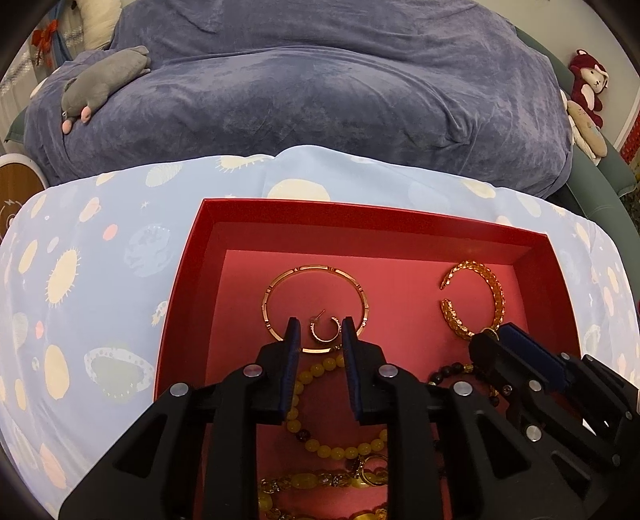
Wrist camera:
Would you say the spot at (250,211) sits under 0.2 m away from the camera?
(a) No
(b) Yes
(b)
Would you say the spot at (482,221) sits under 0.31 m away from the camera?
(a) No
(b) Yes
(b)
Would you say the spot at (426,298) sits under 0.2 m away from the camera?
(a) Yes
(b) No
(a)
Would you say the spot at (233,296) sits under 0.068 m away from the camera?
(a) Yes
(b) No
(b)
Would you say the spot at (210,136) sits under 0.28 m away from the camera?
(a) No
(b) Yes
(a)
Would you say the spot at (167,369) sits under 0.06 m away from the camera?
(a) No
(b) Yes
(a)
